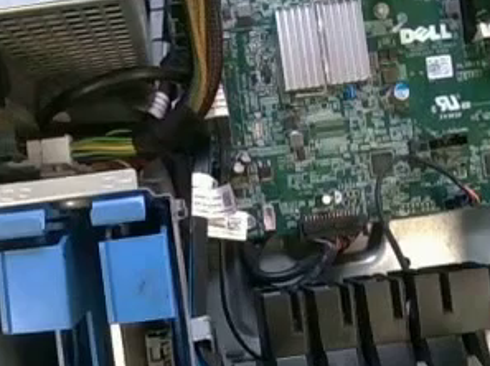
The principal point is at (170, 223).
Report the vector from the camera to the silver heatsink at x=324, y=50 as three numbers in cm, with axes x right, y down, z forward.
(7.8, -8.8, 33.0)

